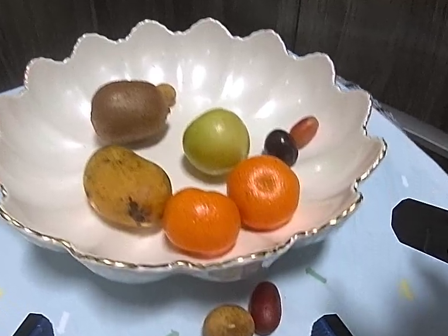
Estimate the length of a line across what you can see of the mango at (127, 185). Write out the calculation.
Physical size ≈ 4.8 cm
Opposite edges: (109, 224), (142, 157)
Size in pixels = √((142 - 109)² + (224 - 157)²) = 75 px
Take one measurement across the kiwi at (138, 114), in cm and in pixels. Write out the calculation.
Physical size ≈ 6.0 cm
Opposite edges: (91, 110), (167, 118)
Size in pixels = √((167 - 91)² + (118 - 110)²) = 76 px
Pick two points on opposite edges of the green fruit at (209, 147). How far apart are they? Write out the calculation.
Physical size ≈ 4.8 cm
Opposite edges: (190, 165), (241, 119)
Size in pixels = √((241 - 190)² + (165 - 119)²) = 69 px
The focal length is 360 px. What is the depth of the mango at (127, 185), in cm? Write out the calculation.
Distance = focal length · physical size / size in pixels = 360 · 4.8 / 75 = 23.0 cm
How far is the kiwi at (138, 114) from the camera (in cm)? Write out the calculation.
Distance = focal length · physical size / size in pixels = 360 · 6.0 / 76 = 28.4 cm
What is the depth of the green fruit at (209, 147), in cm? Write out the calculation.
Distance = focal length · physical size / size in pixels = 360 · 4.8 / 69 = 25.0 cm
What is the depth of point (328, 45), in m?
0.417
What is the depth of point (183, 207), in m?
0.199
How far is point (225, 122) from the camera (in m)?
0.239
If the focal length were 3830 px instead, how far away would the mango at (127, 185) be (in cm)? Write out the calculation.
Distance = focal length · physical size / size in pixels = 3830 · 4.8 / 75 = 245.1 cm
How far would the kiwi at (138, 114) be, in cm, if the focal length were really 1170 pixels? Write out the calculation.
Distance = focal length · physical size / size in pixels = 1170 · 6.0 / 76 = 92.4 cm
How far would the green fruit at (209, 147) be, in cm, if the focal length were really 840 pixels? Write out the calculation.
Distance = focal length · physical size / size in pixels = 840 · 4.8 / 69 = 58.4 cm
